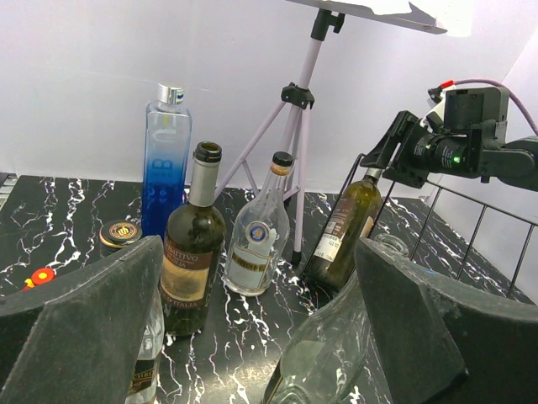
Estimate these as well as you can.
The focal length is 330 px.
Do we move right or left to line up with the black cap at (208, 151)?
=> Left
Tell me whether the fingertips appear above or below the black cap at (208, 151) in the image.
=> Below
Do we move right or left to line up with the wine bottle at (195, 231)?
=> Left
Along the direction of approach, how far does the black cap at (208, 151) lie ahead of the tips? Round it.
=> 18 centimetres
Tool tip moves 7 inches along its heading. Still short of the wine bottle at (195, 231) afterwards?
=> No
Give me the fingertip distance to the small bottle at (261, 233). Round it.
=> 35 centimetres
